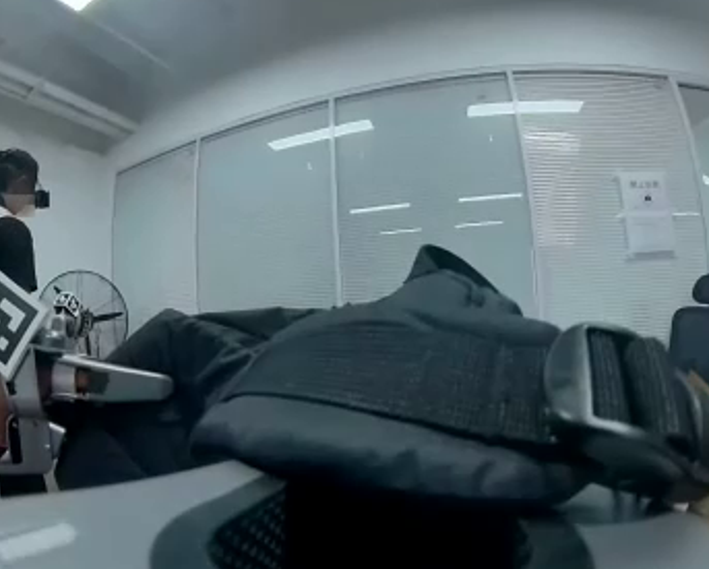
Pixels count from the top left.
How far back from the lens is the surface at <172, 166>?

2.277 meters

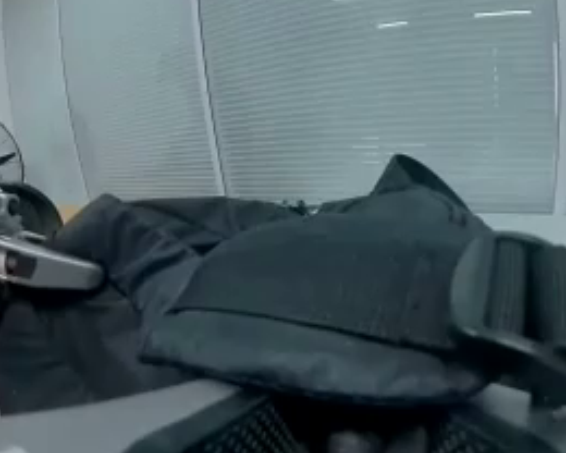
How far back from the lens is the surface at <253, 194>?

1.172 meters

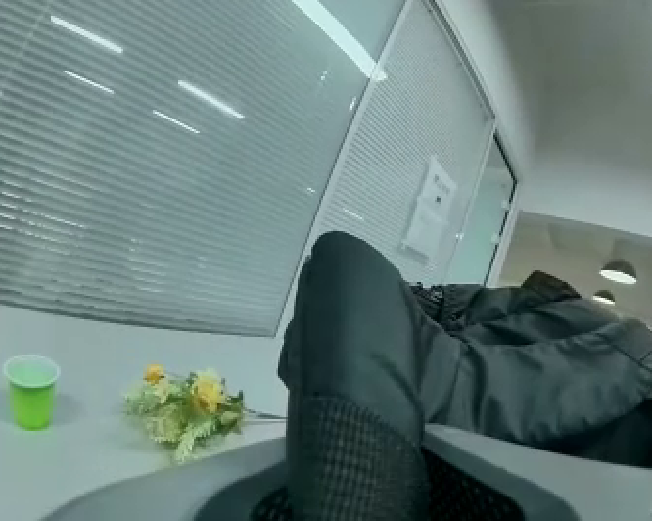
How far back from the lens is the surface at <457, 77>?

1.375 meters

